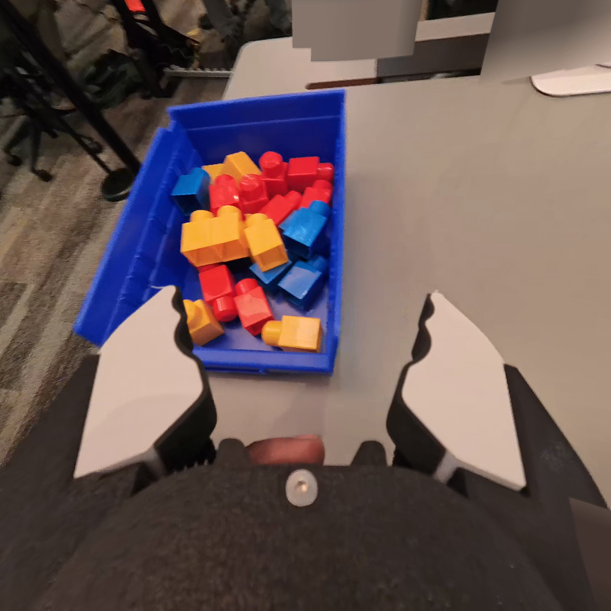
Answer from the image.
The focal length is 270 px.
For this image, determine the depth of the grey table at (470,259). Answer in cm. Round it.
It's roughly 30 cm from the lens.
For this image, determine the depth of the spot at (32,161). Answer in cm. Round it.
It's roughly 165 cm from the lens.
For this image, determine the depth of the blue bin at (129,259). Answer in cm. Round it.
It's roughly 27 cm from the lens.
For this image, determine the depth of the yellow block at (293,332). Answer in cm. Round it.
It's roughly 26 cm from the lens.
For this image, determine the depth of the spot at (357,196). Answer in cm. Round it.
It's roughly 36 cm from the lens.
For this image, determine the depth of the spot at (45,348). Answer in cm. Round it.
It's roughly 124 cm from the lens.
